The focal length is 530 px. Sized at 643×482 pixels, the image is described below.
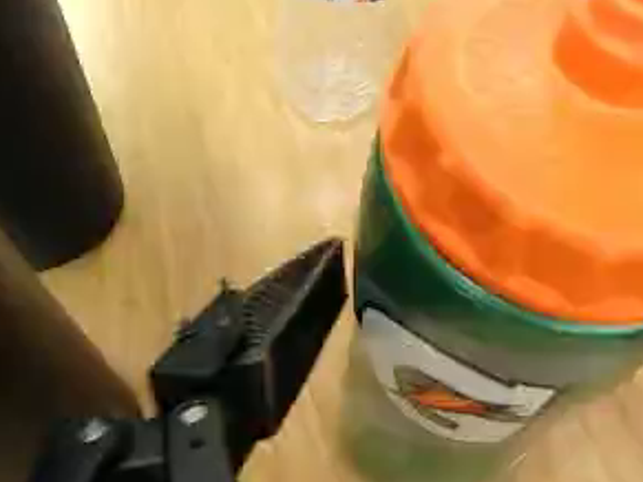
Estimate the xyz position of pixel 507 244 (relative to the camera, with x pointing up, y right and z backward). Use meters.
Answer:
(-0.001, 0.025, -0.071)

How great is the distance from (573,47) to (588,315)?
0.04 m

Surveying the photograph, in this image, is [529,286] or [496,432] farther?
[496,432]

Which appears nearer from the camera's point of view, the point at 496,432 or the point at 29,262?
the point at 496,432

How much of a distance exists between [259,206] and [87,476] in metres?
0.20

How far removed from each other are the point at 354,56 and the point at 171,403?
21.3 cm

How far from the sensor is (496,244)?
0.07 meters

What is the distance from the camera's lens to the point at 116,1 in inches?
15.70

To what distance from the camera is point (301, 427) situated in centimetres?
25.4

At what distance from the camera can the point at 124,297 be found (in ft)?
0.95

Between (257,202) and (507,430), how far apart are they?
21.9 cm

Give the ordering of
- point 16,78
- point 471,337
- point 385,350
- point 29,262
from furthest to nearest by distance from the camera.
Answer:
1. point 29,262
2. point 16,78
3. point 385,350
4. point 471,337

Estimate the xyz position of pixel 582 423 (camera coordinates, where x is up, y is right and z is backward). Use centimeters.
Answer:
(-9.0, 12.3, -24.5)

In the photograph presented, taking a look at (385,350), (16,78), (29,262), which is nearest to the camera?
(385,350)

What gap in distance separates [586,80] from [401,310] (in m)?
0.05

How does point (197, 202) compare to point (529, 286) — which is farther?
point (197, 202)

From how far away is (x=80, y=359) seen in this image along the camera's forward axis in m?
0.19

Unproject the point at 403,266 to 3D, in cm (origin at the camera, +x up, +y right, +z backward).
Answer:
(-0.4, 1.4, -9.3)

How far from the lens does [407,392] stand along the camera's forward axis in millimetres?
125

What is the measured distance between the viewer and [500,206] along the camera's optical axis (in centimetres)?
6.9

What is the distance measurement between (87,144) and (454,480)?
198mm

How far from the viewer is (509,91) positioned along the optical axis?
0.07 meters

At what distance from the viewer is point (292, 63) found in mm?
310
